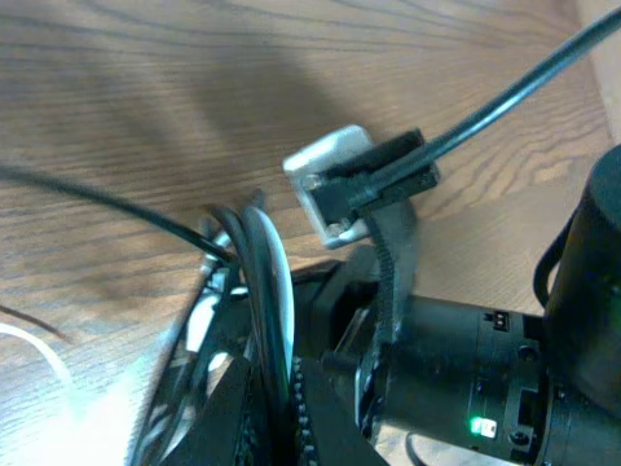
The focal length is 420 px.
Give the depth of the surface at x=177, y=231 relative to the camera.

12.1 inches

I need to know which is nearer the camera, the surface at x=498, y=224 or the surface at x=417, y=199.

the surface at x=417, y=199

Please tell me the depth of the surface at x=401, y=360 as seen from the camera.

6.5 inches

